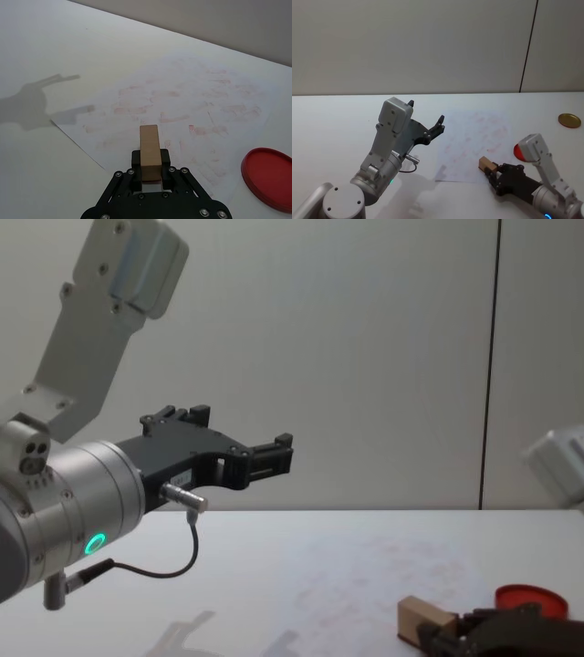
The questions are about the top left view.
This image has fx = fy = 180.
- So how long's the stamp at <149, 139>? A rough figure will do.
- Estimated 2 inches.
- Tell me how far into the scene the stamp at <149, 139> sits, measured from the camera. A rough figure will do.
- Roughly 7 inches from the viewpoint.
